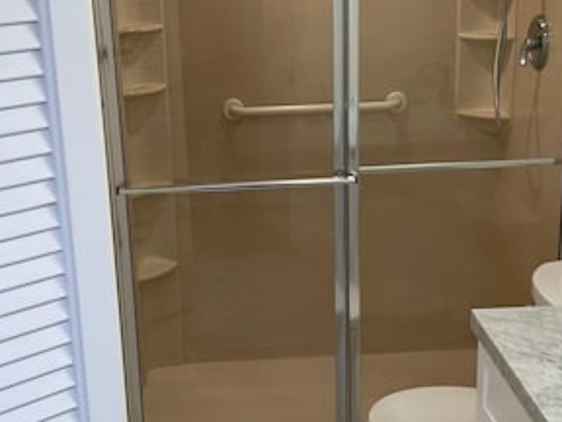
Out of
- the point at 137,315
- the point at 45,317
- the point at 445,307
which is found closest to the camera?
the point at 45,317

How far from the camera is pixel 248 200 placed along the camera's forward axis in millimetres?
3107

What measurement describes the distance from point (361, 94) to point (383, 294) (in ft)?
2.47

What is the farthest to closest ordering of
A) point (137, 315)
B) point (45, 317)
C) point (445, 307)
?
point (445, 307) → point (137, 315) → point (45, 317)

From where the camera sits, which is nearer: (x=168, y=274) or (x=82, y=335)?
(x=82, y=335)

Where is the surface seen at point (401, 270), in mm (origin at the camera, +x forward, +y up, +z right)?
(3337, -217, 436)

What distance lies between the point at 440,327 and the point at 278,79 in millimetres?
1097

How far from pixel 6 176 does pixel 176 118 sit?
195cm

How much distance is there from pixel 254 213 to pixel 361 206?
1.22ft

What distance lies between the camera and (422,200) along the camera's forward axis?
10.6 ft

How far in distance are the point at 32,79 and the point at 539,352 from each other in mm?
1151

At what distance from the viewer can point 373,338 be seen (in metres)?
3.30

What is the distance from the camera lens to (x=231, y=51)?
306 cm

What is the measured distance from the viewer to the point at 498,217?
3.15m

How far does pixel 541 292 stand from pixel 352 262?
69cm

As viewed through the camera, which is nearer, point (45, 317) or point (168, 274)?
point (45, 317)

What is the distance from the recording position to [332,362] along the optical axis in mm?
3067

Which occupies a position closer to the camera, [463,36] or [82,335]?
[82,335]

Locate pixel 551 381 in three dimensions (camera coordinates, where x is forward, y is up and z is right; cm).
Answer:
(166, -31, 49)

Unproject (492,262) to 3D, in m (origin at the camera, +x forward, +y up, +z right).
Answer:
(3.27, -0.18, 0.75)

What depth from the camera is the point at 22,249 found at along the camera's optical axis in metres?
1.10

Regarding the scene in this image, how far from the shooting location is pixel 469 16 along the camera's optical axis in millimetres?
3094

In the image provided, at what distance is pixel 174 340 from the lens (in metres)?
3.14
